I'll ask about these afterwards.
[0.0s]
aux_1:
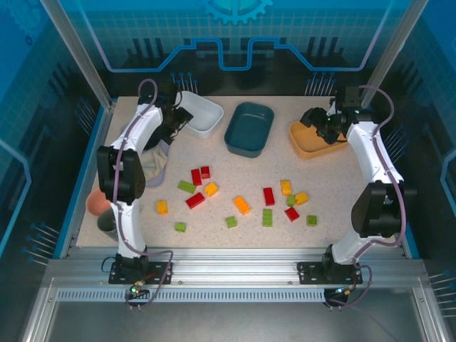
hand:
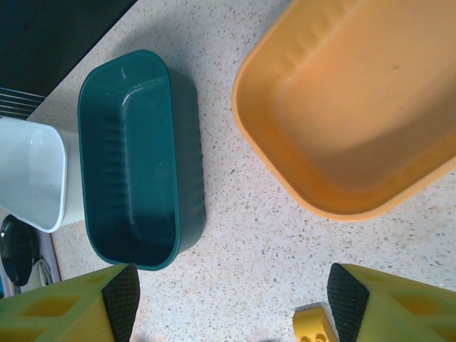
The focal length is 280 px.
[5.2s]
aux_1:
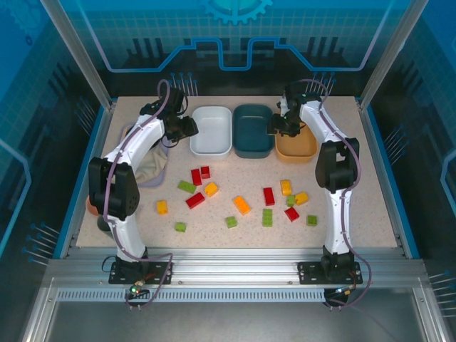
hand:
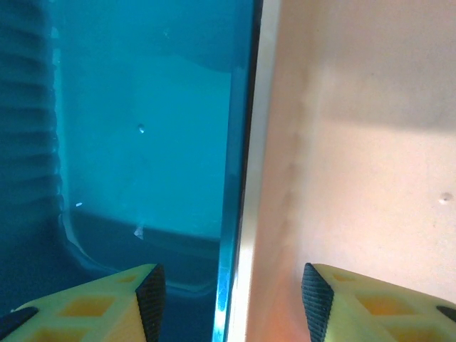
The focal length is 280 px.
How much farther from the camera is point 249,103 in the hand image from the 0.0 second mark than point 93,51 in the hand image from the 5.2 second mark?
81mm.

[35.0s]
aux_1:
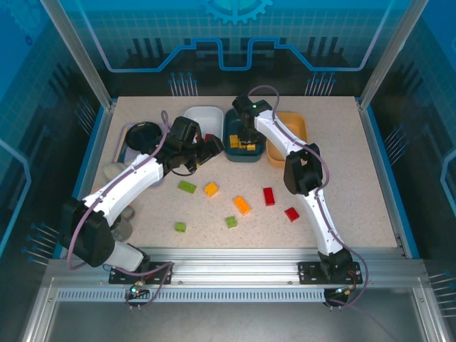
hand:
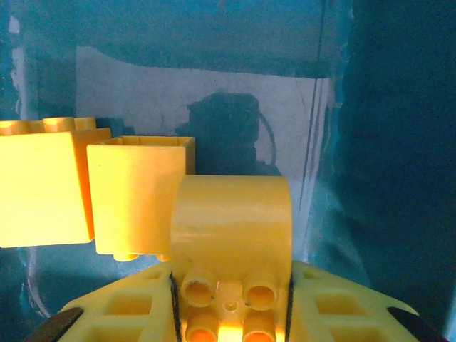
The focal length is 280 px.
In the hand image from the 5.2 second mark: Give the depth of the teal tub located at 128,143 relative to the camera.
181mm.

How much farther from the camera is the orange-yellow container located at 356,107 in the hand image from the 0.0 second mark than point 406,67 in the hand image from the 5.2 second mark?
124mm.

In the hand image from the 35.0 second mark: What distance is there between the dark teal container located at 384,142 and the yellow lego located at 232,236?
63mm.

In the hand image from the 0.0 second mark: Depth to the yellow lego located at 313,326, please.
264mm.

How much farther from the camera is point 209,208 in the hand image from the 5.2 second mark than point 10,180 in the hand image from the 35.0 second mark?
81mm.

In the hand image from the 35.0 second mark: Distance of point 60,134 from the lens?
90mm.

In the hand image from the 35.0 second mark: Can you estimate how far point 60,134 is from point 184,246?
56mm.

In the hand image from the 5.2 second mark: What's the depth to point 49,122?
199mm.

